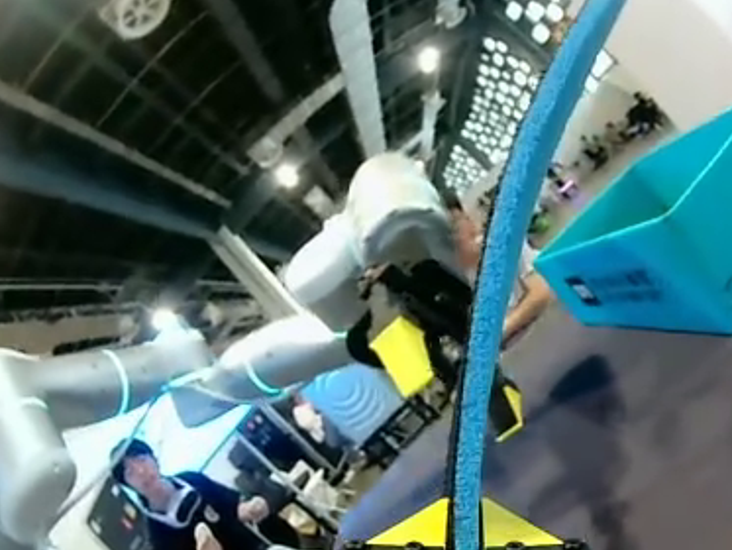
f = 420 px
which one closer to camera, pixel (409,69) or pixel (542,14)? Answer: pixel (542,14)
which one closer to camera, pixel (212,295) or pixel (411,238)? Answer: pixel (411,238)
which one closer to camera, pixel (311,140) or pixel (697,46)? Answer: pixel (697,46)
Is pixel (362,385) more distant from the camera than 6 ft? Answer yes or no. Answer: yes
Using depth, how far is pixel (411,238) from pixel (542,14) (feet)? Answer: 23.8
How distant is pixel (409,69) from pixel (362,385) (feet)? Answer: 18.9
